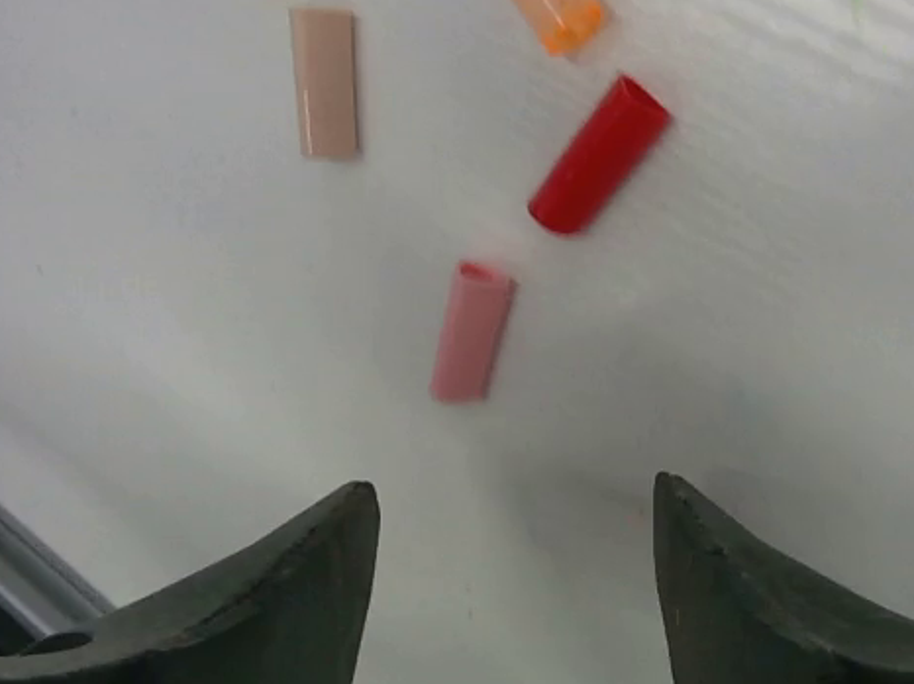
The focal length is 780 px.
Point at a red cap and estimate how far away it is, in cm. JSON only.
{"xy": [626, 124], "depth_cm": 14.4}
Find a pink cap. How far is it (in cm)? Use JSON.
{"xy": [479, 306], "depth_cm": 17.3}
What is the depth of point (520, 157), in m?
0.16
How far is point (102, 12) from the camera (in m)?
0.20
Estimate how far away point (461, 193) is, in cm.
16.9
